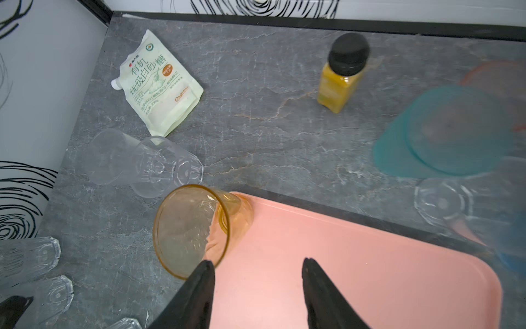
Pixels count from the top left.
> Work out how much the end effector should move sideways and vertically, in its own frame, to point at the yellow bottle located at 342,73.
Shift 10.2cm to the right and 7.8cm up.
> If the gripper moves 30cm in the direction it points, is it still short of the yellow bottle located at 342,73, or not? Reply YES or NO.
NO
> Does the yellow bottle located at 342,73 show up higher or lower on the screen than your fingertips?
In the shot, the yellow bottle located at 342,73 appears higher than the fingertips.
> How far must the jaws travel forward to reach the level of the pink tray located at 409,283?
Approximately 8.7cm.
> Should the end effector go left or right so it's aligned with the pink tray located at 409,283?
Should be right.
